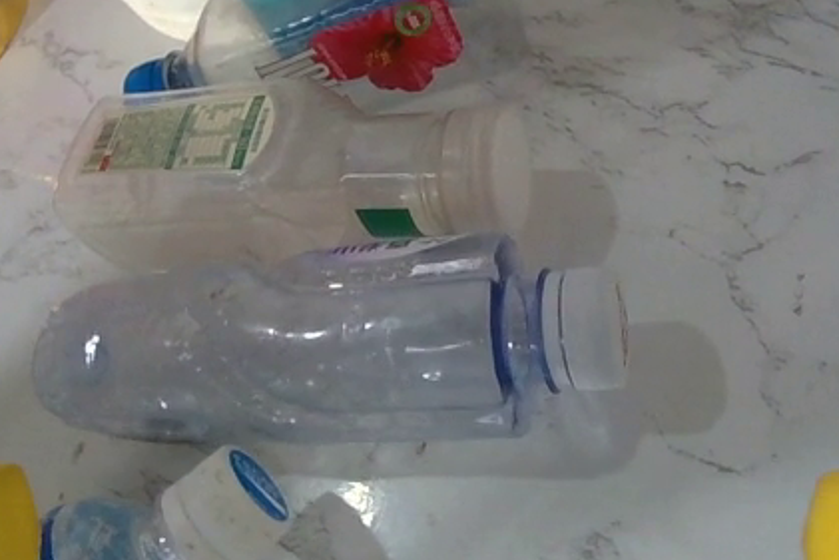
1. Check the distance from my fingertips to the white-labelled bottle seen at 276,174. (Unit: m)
0.164 m.
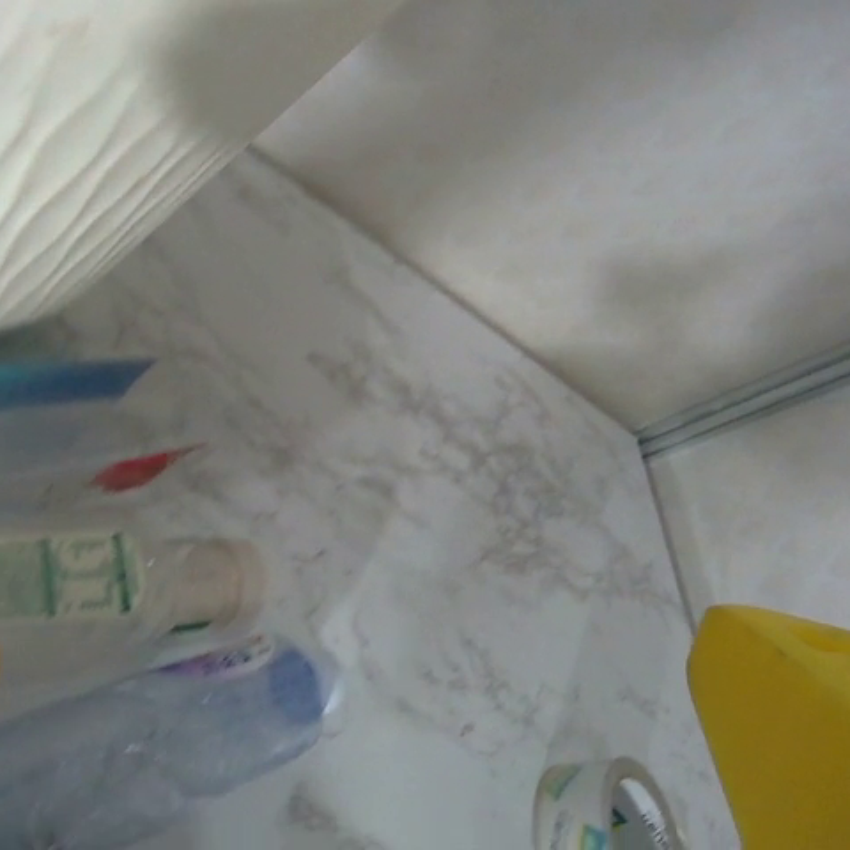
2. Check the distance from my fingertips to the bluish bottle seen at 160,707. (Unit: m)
0.179 m.
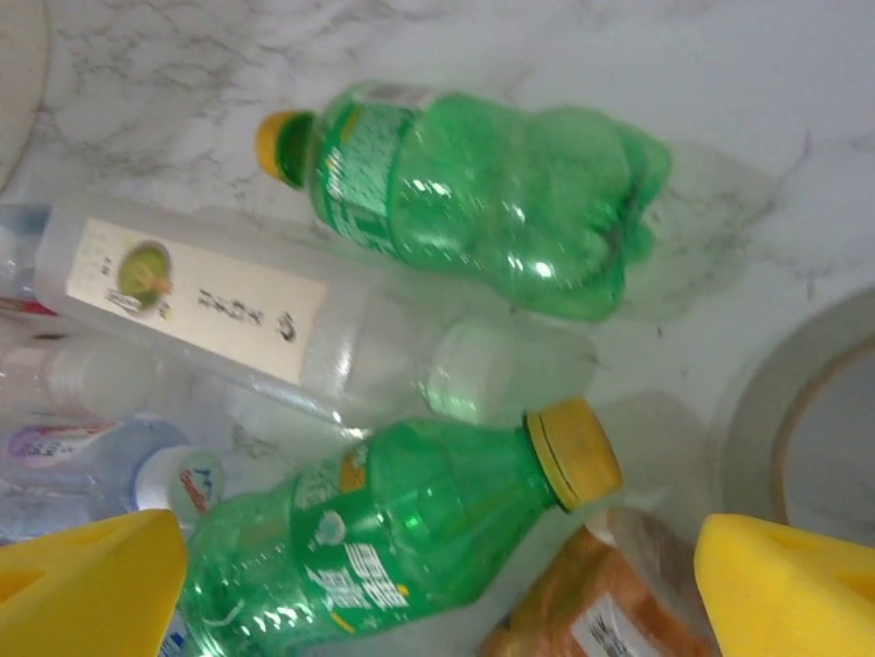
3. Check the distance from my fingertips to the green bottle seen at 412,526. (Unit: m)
0.058 m.
